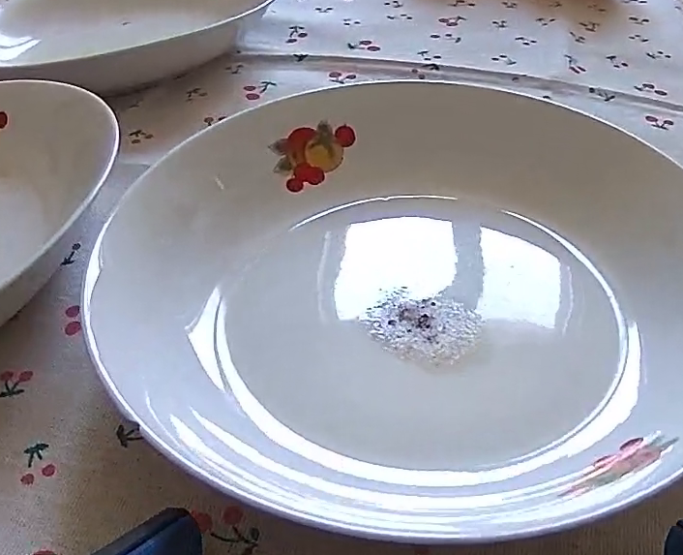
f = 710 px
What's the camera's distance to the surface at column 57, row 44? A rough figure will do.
Roughly 395mm

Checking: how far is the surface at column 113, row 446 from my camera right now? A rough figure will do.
Roughly 175mm

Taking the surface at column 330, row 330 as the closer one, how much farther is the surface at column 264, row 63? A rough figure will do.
Roughly 156mm

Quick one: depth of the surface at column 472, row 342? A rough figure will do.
Roughly 192mm

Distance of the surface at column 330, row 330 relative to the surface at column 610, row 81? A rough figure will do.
Roughly 227mm

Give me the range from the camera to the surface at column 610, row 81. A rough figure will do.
Roughly 338mm

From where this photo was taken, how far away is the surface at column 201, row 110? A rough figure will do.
Roughly 314mm

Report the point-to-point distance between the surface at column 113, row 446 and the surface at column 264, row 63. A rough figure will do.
Roughly 235mm

